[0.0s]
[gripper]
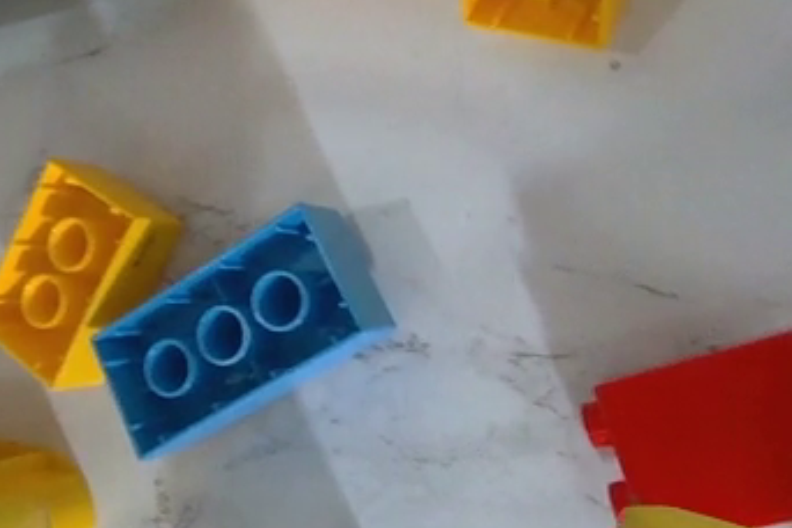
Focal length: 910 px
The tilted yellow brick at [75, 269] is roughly 36 mm across.
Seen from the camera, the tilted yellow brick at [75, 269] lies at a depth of 220 mm.
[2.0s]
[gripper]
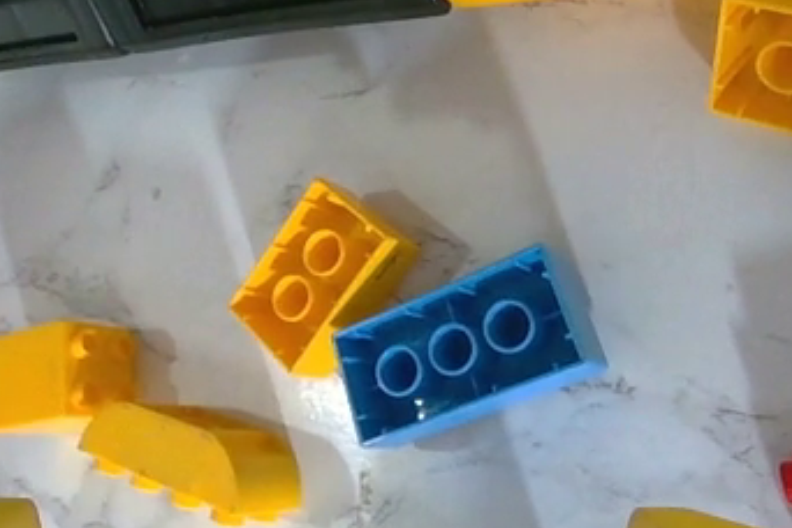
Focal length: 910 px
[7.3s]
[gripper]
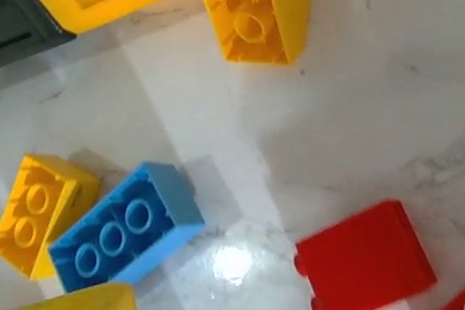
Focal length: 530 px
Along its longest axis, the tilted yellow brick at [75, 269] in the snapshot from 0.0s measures 51 mm.
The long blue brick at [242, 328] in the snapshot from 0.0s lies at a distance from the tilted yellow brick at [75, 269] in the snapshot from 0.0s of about 44 mm.
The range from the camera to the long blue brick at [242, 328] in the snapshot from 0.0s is 210 mm.
